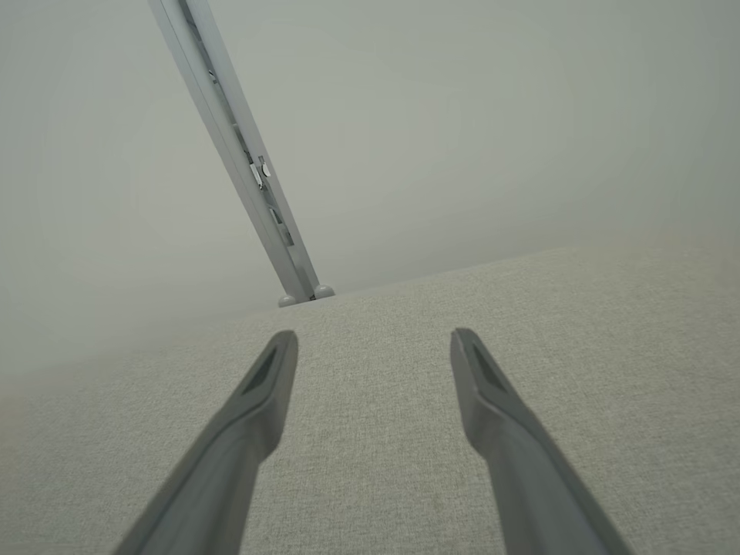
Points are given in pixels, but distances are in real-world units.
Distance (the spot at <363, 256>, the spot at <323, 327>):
352 millimeters
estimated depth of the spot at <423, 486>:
211 millimeters
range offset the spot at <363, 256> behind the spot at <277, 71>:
140 millimeters
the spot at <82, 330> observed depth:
843 millimeters
